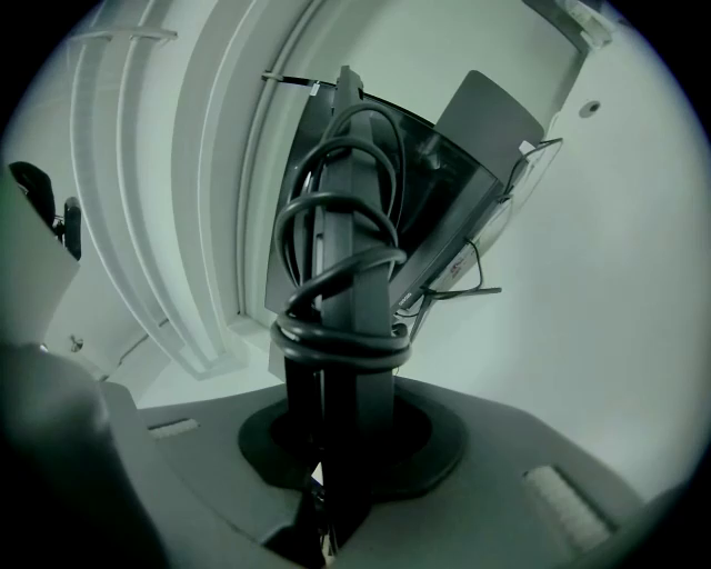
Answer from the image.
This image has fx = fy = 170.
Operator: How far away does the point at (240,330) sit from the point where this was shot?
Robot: 1.388 m
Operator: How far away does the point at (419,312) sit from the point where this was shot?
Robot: 0.463 m
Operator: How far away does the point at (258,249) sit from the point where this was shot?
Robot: 1.000 m
